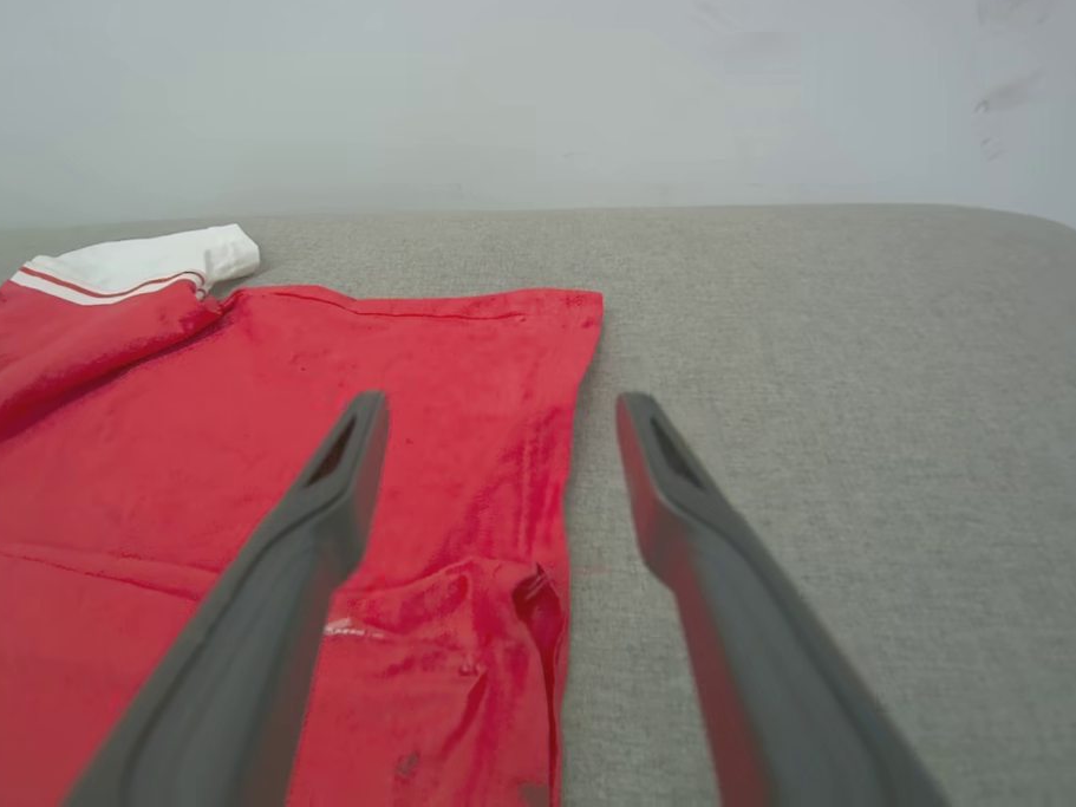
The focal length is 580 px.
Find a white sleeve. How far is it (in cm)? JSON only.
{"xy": [102, 273], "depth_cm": 36.9}
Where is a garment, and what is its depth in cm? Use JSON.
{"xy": [70, 427], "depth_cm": 26.5}
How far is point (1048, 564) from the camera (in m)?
0.186
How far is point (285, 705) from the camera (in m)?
0.063
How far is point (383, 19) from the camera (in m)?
0.487
